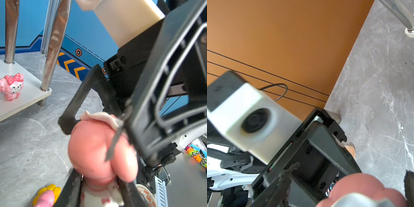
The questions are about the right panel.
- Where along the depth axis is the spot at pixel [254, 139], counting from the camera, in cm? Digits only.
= 13.5
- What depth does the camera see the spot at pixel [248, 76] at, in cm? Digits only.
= 65.4
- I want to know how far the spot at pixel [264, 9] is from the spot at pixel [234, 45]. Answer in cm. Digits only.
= 16.1
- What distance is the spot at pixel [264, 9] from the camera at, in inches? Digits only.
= 22.5
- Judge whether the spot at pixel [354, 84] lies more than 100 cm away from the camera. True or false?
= False.
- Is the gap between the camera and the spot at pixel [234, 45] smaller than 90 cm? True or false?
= True.
